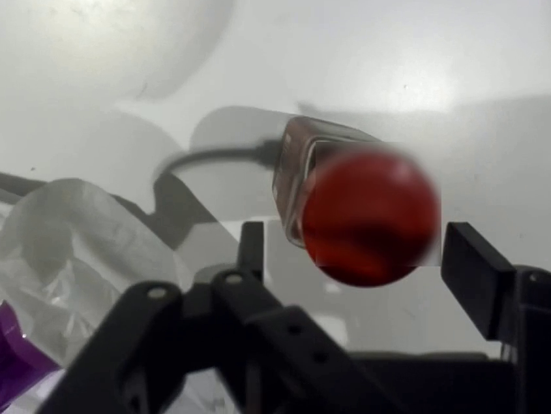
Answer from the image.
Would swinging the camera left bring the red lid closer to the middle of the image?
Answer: no
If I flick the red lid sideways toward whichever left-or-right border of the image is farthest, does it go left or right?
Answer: left
